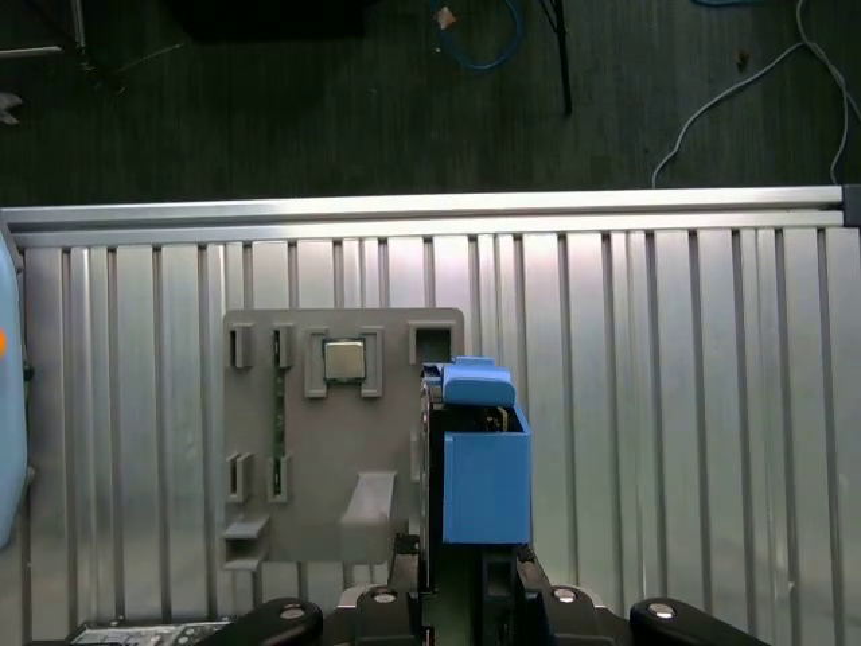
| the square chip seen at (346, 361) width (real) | 32 mm |
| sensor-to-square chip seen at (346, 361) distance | 443 mm |
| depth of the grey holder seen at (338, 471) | 454 mm |
